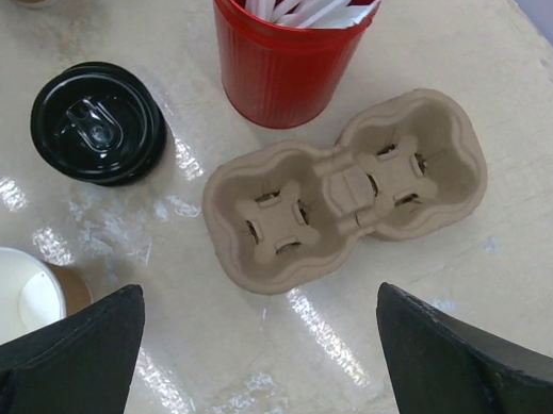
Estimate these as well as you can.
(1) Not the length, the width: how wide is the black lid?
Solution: Approximately 3.6 in
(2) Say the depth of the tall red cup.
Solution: Approximately 10.8 in
